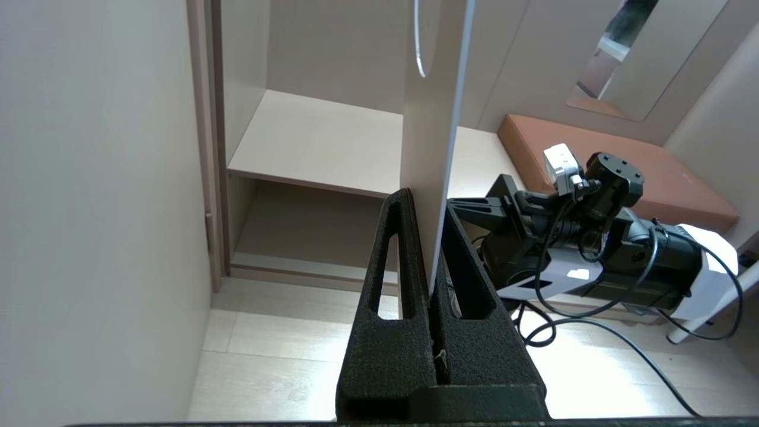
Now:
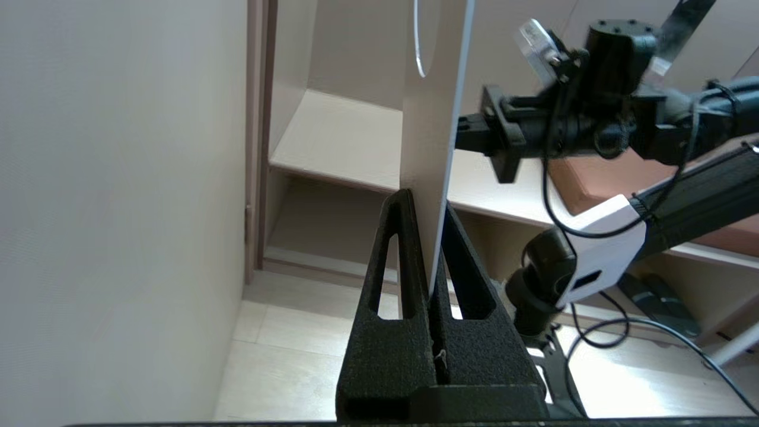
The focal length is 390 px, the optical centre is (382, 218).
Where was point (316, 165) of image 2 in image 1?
[277, 168]
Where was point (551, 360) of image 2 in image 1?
hidden
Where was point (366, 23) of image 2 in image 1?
[322, 19]
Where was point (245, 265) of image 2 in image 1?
[211, 274]
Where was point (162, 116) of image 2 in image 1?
[84, 135]
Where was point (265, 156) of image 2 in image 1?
[223, 161]
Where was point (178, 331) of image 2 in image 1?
[129, 353]
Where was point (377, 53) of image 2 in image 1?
[335, 49]
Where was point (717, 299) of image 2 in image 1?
hidden
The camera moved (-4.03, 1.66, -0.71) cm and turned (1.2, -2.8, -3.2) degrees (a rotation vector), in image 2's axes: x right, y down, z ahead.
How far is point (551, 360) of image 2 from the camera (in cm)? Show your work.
In image 1: hidden, so can't triangulate
Depth by eye ≈ 52.6 cm
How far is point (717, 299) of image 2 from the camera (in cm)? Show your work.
In image 1: hidden, so can't triangulate
Depth by eye ≈ 120.3 cm
